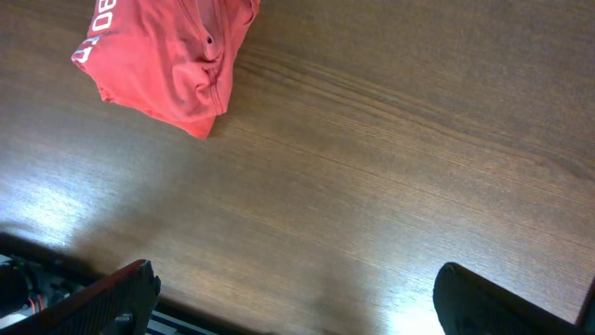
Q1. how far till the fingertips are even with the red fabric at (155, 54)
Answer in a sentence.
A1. Measured along the approach axis, the fingertips are short of the red fabric at (155, 54) by 28.1 cm.

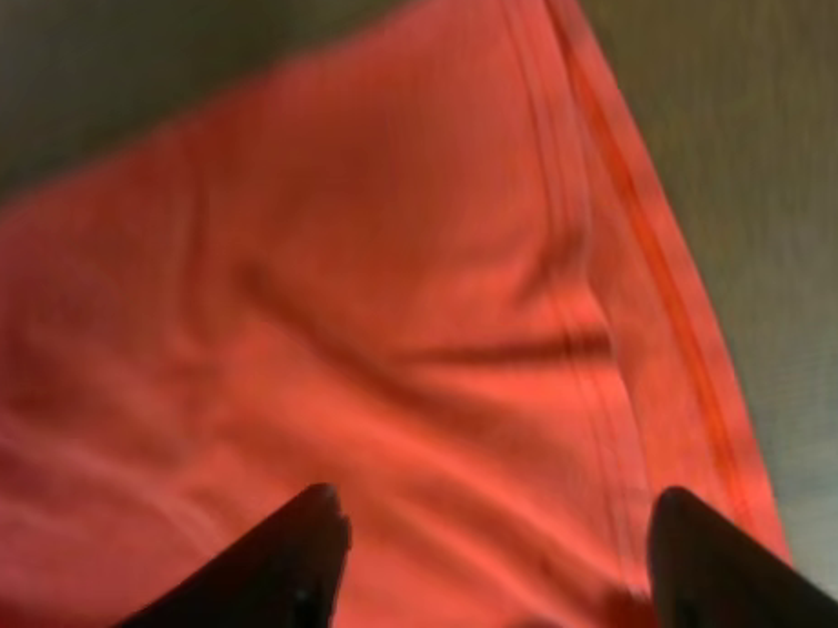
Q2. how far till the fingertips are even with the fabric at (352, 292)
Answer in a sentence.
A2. Measured along the approach axis, the fingertips are short of the fabric at (352, 292) by 13.8 cm.

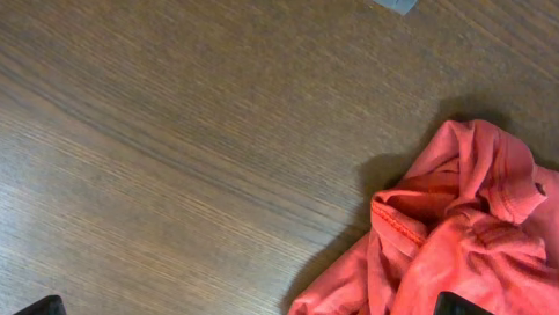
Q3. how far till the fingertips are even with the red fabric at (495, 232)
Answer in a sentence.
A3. Measured along the approach axis, the fingertips are short of the red fabric at (495, 232) by 11.8 cm.

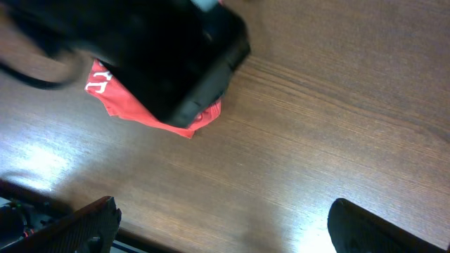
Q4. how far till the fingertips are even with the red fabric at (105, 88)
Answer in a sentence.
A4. Measured along the approach axis, the fingertips are short of the red fabric at (105, 88) by 26.0 cm.

